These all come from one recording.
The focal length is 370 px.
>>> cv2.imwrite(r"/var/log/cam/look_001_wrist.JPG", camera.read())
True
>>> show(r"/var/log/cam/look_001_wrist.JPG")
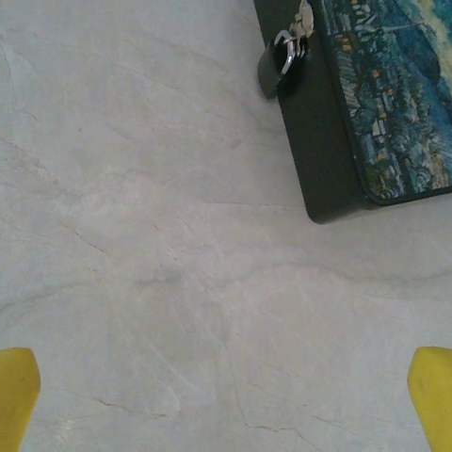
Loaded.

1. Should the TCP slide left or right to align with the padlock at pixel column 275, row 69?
right
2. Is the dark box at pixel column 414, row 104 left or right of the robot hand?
right
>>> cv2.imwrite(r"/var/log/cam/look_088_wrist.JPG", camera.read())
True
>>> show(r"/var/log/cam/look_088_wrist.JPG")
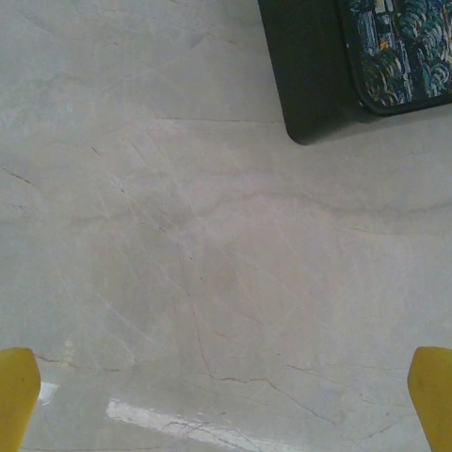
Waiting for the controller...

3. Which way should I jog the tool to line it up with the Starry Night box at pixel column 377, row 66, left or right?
right
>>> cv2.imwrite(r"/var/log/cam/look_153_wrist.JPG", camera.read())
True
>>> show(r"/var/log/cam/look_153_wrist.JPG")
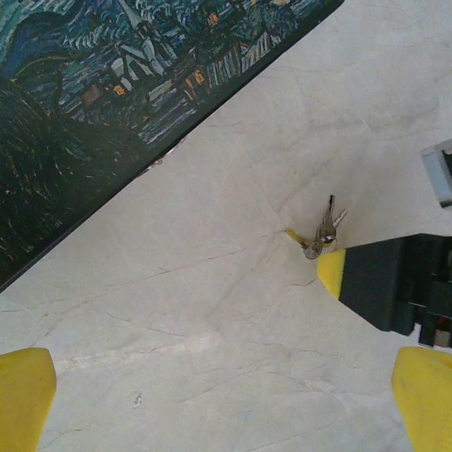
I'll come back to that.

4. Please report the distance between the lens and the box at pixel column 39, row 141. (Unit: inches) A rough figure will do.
5 inches
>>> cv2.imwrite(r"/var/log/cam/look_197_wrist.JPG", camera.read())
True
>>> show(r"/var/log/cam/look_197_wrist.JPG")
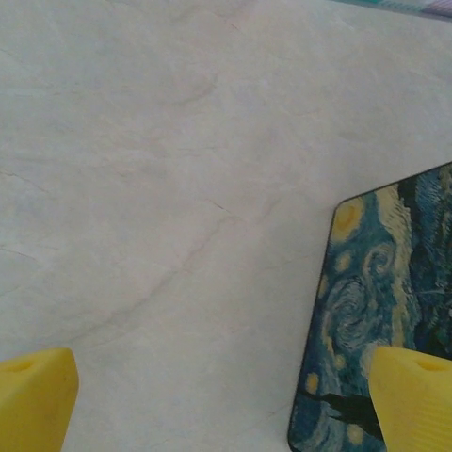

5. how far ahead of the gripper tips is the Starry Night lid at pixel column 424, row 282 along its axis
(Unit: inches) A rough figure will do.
6 inches
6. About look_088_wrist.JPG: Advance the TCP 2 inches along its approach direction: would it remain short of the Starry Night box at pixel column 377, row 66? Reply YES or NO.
YES
